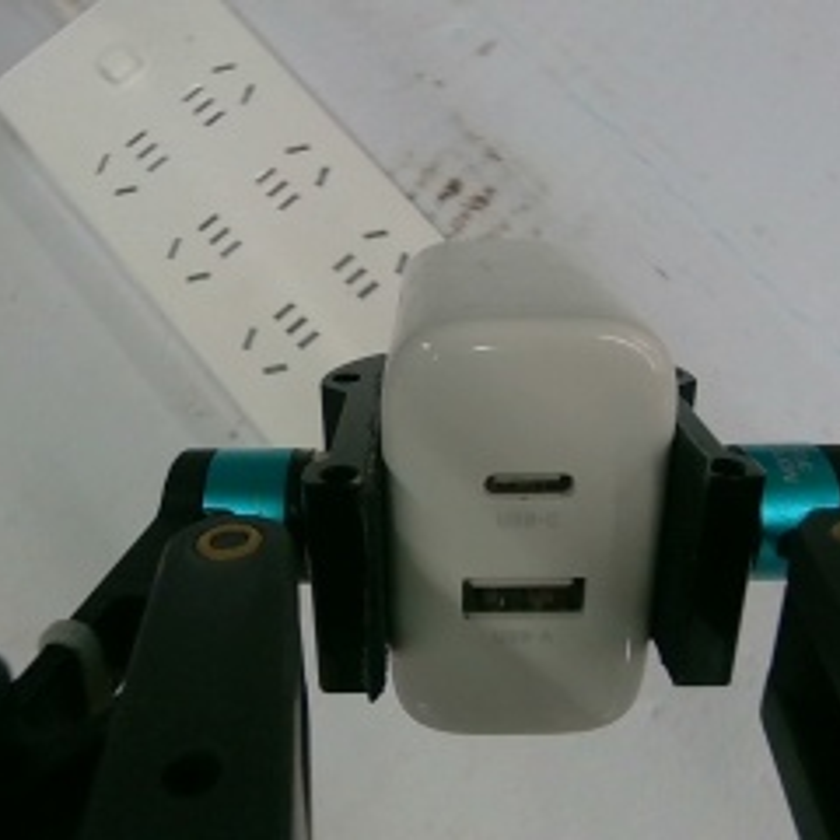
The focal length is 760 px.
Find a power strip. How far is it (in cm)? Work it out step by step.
Pixel: (260, 225)
Edges: (138, 278), (329, 120)
Size in the image = sqrt((329 - 138)**2 + (278 - 120)**2) = 248 px
Real size ~ 8.4 cm
Distance = focal length * real size / size in the image = 760 * 8.4 / 248 = 25.7 cm
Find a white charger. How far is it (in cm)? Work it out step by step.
Pixel: (526, 393)
Edges: (390, 488), (663, 488)
Size in the image = 663 - 390 = 273 px
Real size ~ 3.2 cm
Distance = focal length * real size / size in the image = 760 * 3.2 / 273 = 8.9 cm
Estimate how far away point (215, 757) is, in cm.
5.0
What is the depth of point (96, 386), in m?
0.277
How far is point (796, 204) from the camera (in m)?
0.277
